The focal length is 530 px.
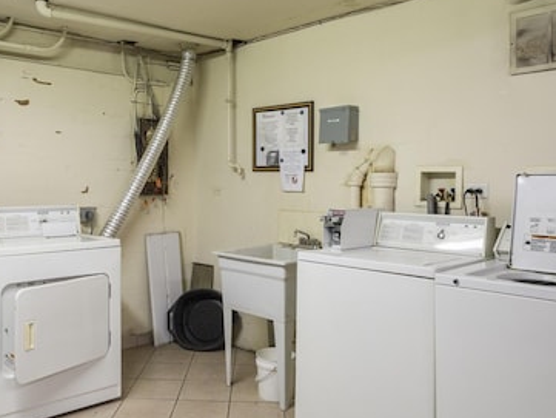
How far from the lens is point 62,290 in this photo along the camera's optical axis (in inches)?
104

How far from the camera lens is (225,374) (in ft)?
11.2

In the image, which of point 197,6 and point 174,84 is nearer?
point 197,6

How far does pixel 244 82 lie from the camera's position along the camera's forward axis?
3898 millimetres

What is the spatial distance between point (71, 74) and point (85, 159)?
0.60 m

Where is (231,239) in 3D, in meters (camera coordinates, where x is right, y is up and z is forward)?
(-0.37, -0.23, 4.07)

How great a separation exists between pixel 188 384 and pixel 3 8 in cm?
255

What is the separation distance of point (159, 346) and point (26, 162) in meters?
1.69

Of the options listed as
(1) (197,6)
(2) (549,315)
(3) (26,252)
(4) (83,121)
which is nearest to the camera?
(2) (549,315)

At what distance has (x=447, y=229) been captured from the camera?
261cm

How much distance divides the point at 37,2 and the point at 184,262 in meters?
2.28

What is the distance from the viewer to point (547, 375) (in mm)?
1815

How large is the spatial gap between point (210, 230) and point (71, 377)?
67.5 inches

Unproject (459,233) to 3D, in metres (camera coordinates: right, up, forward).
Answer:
(0.84, -0.11, 2.57)

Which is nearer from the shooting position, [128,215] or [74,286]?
[74,286]

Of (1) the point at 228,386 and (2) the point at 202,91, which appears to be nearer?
(1) the point at 228,386

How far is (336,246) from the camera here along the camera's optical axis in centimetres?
262

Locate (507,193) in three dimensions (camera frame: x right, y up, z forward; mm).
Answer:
(1088, 78, 2650)

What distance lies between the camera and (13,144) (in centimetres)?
328

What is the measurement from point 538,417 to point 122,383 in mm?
2324

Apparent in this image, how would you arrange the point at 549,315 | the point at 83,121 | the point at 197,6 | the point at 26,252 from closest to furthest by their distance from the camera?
the point at 549,315 → the point at 26,252 → the point at 197,6 → the point at 83,121

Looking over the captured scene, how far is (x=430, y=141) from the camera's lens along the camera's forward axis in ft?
9.57

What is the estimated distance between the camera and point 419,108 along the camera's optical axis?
9.68ft
